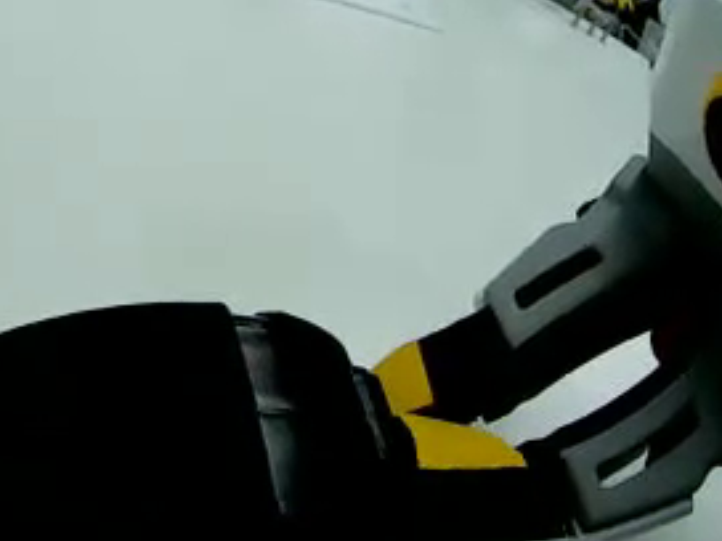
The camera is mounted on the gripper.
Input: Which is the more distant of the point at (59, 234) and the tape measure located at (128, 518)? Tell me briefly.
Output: The point at (59, 234).
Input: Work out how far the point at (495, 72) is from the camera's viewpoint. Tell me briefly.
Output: About 559 millimetres from the camera.
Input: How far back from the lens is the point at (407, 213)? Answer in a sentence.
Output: I'd estimate 292 millimetres.
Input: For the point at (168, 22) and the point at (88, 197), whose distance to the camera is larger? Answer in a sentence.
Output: The point at (168, 22) lies farther out.
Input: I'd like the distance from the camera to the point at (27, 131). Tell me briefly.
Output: 196 millimetres from the camera.
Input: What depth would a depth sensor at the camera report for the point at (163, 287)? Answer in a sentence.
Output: That's 185 millimetres.
